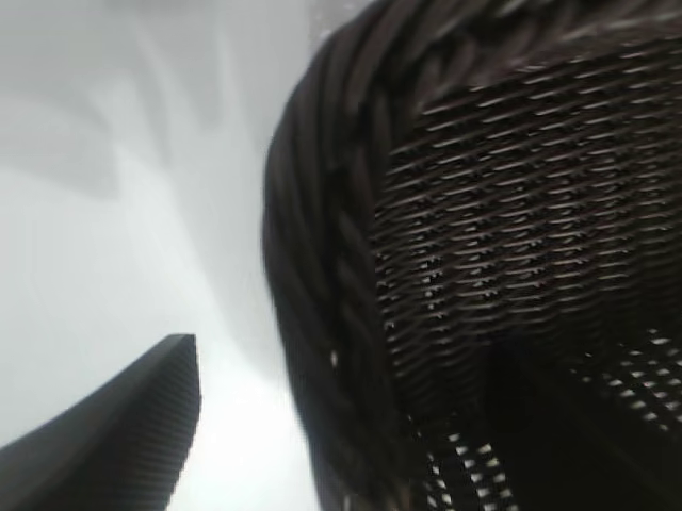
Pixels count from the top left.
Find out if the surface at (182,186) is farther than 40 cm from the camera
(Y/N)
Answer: N
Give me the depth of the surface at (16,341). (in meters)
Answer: About 0.180 m.
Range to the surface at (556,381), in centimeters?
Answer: Close to 9.6 cm.
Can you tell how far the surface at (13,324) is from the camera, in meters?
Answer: Around 0.178 m.
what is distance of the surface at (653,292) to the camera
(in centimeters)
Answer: The camera is 25.6 cm from the surface at (653,292).
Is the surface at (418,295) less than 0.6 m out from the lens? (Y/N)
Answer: Y
